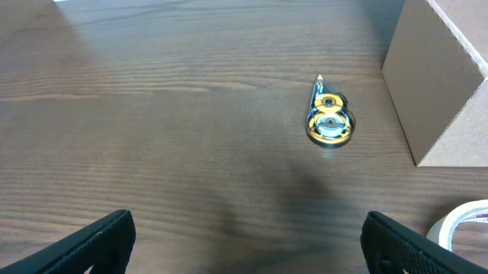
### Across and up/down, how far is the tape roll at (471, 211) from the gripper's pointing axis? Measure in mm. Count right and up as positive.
(156, -48)

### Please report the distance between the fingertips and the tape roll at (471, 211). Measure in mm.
173

